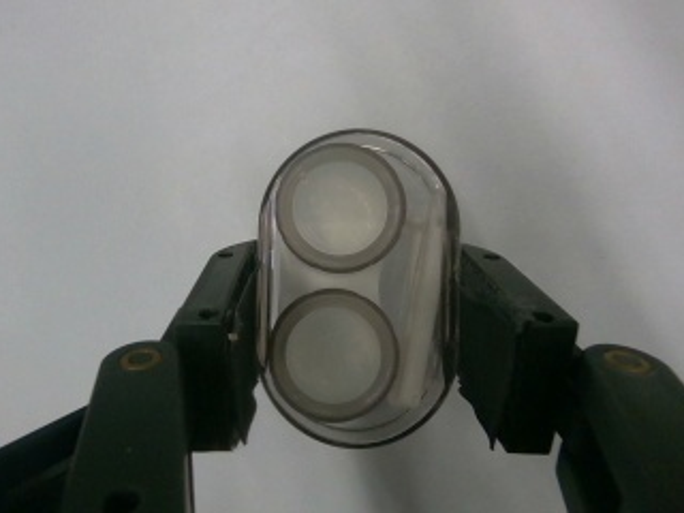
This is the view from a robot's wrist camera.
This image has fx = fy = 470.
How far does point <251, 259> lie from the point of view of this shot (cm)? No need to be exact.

9cm

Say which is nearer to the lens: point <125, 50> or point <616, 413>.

point <616, 413>

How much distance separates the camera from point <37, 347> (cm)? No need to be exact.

15cm

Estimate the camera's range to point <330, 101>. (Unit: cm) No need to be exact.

16cm

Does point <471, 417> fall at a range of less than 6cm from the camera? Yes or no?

no

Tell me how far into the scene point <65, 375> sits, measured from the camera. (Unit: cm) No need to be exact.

15cm

